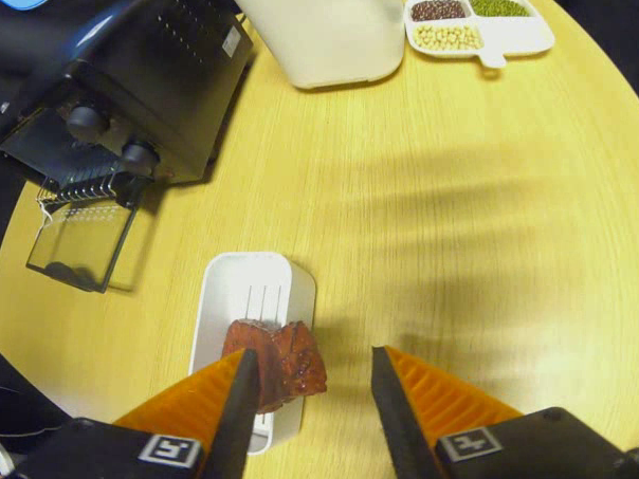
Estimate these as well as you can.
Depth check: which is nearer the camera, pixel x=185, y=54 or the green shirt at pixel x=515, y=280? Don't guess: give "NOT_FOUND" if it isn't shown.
NOT_FOUND

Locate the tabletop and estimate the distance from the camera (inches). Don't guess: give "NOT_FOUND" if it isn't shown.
x=469, y=244, 9.0 inches

